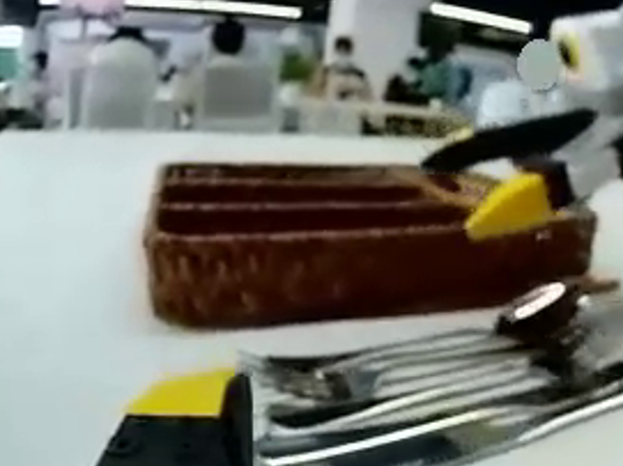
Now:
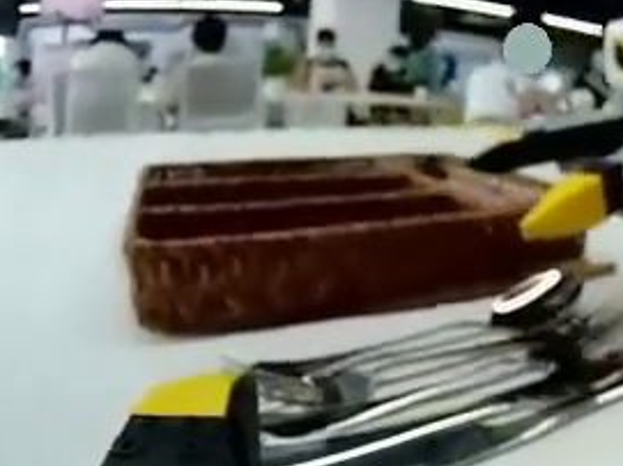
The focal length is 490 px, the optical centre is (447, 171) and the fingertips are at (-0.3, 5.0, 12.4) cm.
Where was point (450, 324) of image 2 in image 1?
[458, 330]
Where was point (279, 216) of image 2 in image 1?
[296, 218]
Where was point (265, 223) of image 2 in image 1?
[283, 224]
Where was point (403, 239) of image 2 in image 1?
[416, 246]
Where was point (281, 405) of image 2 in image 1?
[291, 397]
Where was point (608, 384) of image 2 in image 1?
[605, 393]
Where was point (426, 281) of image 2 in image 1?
[437, 287]
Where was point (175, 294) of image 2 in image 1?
[193, 289]
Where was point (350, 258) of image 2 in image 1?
[365, 261]
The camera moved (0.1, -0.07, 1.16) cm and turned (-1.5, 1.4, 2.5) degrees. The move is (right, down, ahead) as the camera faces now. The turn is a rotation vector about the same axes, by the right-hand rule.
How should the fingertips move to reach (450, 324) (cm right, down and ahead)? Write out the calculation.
Same point in image 1: (458, 330)
Lens distortion: small
Corrected for the turn = (458, 330) rotated by (1.5, -1.4, -2.5) degrees = (453, 316)
Parallax in y = 316 - 324 = -8 px, too small to triangulate
Depth ~ 27.0 cm
Right of the camera ~ 0.2 cm
Down from the camera ~ 8.8 cm
Offset = (right, down, depth) - fingertips = (0.2, 8.8, 27.0) - (-0.3, 5.0, 12.4) = (0.5, 3.8, 14.6) cm
Would closing now pinch that exact spot? no
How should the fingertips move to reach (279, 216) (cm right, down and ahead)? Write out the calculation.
Same point in image 1: (296, 218)
Lens distortion: small
Corrected for the turn = (296, 218) rotated by (1.5, -1.4, -2.5) degrees = (285, 212)
Parallax in x = 285 - 279 = 6 px, too small to triangulate
Depth ~ 33.4 cm
Right of the camera ~ -12.0 cm
Down from the camera ~ 3.3 cm
Offset = (right, down, depth) - fingertips = (-12.0, 3.3, 33.4) - (-0.3, 5.0, 12.4) = (-11.7, -1.7, 21.0) cm
Would closing now pinch that exact spot? no
